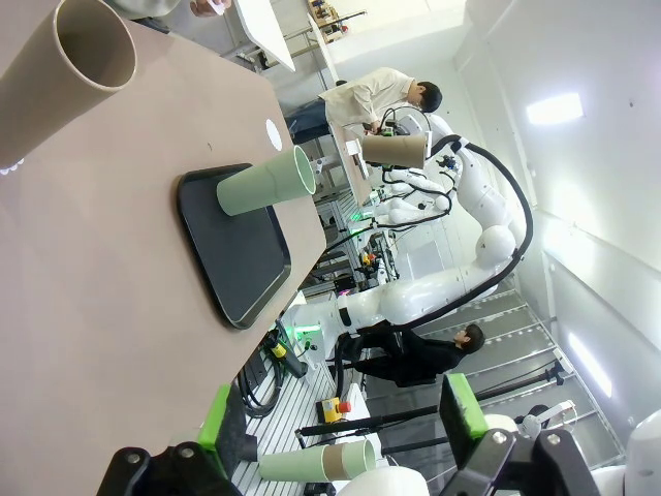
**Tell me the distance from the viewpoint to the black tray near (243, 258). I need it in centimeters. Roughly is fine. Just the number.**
66

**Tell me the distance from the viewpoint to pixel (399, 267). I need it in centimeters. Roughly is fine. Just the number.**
291

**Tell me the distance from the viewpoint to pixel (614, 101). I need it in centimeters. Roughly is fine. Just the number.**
169

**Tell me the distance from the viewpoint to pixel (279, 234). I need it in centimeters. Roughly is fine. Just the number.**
84

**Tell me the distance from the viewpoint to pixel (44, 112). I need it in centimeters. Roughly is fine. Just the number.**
19

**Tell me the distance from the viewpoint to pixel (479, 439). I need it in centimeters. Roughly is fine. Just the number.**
8

